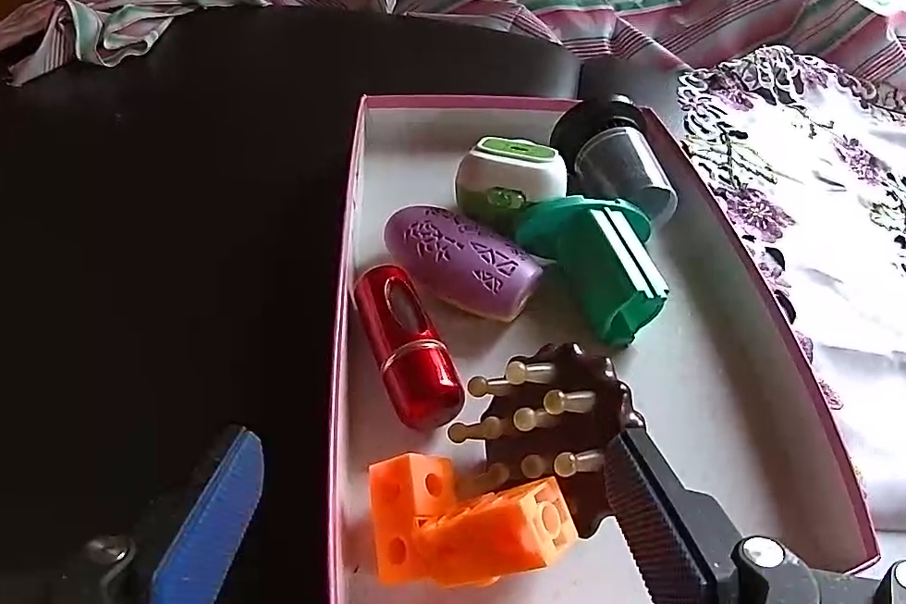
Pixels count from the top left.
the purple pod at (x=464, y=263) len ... 3 in
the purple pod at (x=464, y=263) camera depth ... 9 in
